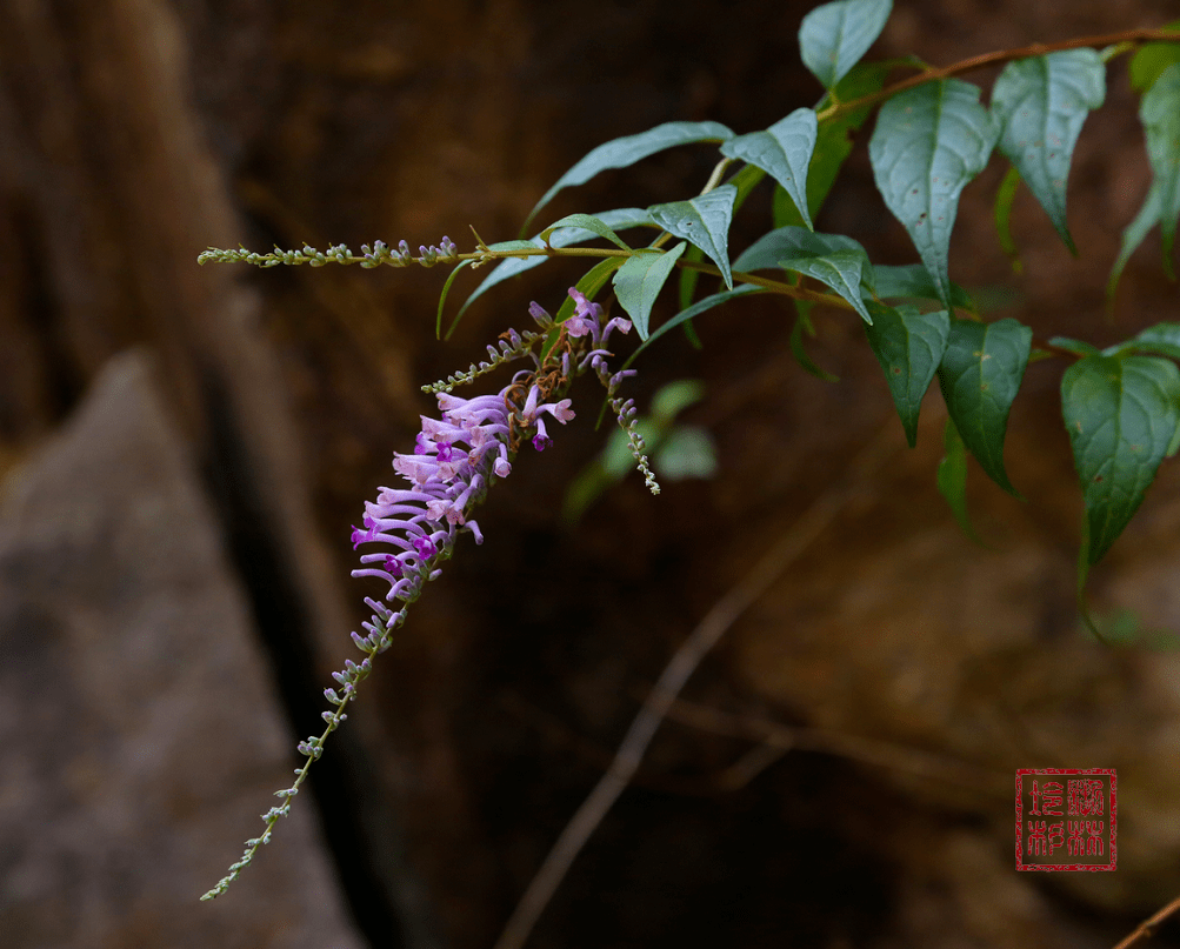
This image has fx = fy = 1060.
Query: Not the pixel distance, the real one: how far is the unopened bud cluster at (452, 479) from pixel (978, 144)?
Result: 13.2 centimetres
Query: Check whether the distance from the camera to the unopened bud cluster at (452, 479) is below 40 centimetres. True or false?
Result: true
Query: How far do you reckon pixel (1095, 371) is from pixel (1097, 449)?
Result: 2.0 centimetres
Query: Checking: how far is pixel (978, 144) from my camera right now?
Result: 22.7 centimetres
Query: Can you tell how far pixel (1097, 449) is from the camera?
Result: 22.4 centimetres
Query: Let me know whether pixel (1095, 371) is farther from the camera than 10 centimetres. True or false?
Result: true
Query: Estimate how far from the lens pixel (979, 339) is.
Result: 22.6 centimetres
